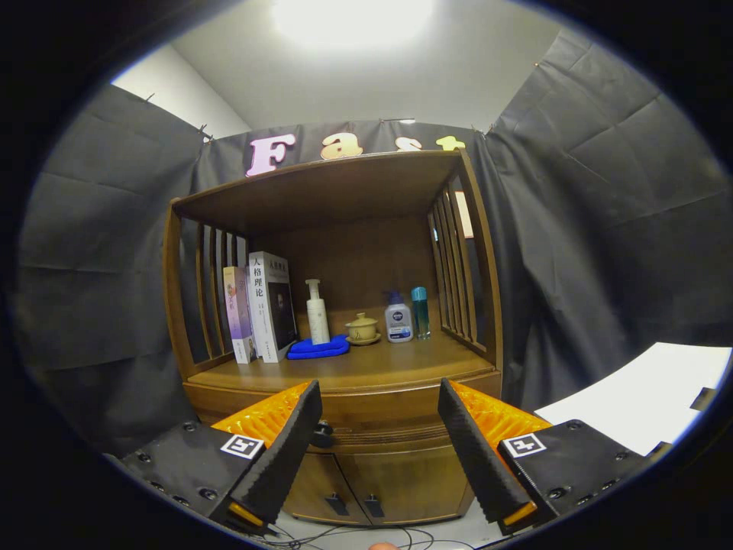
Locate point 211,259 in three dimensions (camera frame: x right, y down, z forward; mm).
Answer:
(-367, -46, 509)

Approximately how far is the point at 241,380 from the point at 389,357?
28.6 cm

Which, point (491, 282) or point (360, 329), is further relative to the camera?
point (360, 329)

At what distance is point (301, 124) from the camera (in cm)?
138.1

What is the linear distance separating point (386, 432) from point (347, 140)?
178.2 cm

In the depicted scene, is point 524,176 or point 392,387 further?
point 524,176

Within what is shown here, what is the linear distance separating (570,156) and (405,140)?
3.823 feet

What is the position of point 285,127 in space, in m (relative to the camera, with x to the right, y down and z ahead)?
(-0.566, -1.132, 1.341)

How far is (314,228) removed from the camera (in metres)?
0.71

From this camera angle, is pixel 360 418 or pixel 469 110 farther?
pixel 469 110

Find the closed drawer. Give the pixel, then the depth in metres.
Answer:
(379, 428), 0.304 metres

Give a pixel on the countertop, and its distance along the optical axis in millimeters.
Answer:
(379, 368), 401 millimeters

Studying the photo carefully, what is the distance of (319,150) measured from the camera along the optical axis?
143.5cm

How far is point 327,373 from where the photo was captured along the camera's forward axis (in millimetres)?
396

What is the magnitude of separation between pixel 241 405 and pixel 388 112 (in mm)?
2736

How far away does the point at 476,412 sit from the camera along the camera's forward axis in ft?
0.30

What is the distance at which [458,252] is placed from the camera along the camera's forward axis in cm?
45.2

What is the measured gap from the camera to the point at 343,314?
2.237 feet

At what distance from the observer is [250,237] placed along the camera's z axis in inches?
27.67
